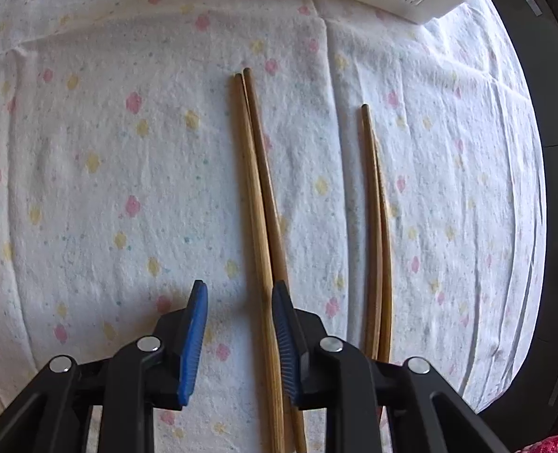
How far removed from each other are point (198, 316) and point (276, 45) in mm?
135

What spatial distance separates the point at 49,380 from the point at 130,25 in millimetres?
161

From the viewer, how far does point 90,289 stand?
117mm

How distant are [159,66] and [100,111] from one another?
1.45 inches

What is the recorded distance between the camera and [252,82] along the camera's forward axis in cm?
12.9

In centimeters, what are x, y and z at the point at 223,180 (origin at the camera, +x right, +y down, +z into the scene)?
(-2.5, -2.1, 13.1)

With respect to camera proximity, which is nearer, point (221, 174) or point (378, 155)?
point (221, 174)

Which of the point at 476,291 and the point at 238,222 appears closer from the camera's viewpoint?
the point at 238,222

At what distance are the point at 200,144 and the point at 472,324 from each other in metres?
0.235

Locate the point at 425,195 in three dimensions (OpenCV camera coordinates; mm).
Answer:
(91, -18, 163)

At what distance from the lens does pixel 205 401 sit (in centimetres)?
13.5

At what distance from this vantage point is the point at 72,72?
106 mm

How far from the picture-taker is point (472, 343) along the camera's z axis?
0.623ft

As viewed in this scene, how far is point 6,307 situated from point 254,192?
0.494 feet

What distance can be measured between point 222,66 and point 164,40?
35mm

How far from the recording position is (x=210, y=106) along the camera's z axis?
127 millimetres

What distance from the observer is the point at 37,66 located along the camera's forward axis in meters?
0.099

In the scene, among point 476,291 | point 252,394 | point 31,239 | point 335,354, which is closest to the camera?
point 335,354

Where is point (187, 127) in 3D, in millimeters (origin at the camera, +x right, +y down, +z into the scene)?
(-42, -46, 125)

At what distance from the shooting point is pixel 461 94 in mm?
172

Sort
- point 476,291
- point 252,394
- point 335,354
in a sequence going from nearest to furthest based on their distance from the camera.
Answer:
point 335,354 → point 252,394 → point 476,291

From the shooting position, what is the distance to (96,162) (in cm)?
11.4
